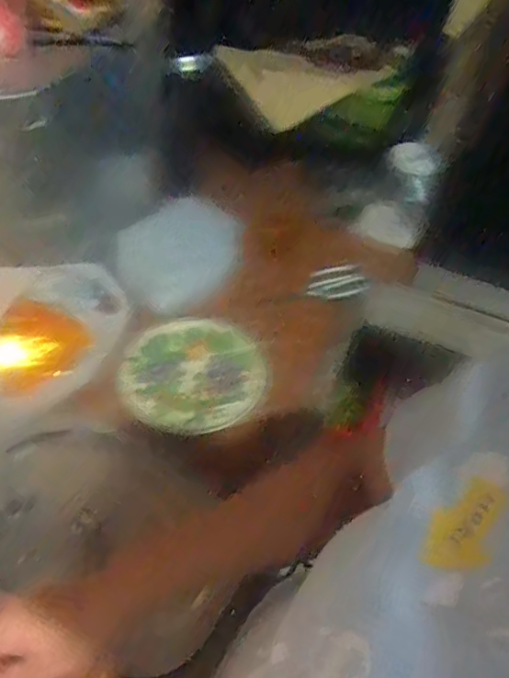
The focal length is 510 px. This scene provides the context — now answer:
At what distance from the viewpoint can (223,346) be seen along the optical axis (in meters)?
0.797

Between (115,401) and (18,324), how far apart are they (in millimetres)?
186

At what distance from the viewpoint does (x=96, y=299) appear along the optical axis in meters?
0.782

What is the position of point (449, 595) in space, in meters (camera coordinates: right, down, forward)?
(0.079, 0.103, 0.206)

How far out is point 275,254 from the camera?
939 millimetres

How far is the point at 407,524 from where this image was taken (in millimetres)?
246

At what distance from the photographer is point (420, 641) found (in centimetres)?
20.0

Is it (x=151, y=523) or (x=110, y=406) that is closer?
(x=151, y=523)

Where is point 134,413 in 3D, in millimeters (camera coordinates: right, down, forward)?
(-164, 102, 700)

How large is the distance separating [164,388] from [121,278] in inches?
7.41

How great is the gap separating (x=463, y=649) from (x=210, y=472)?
48.5 centimetres

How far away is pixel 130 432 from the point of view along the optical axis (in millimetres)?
681

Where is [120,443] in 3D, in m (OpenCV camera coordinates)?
(-0.175, 0.136, 0.669)

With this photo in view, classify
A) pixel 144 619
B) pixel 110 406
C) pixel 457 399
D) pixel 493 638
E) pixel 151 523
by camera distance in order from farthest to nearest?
pixel 110 406, pixel 151 523, pixel 144 619, pixel 457 399, pixel 493 638

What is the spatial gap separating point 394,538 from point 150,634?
399 mm

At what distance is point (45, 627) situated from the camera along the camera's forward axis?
0.393 metres

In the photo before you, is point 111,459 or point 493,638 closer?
point 493,638

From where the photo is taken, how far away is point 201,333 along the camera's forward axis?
0.809 metres

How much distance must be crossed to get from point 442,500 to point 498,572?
0.044m

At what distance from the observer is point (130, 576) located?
56.3 cm

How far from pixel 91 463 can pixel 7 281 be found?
0.914 ft

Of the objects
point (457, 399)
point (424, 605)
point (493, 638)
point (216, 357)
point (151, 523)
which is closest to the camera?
point (493, 638)

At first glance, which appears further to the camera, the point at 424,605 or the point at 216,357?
the point at 216,357
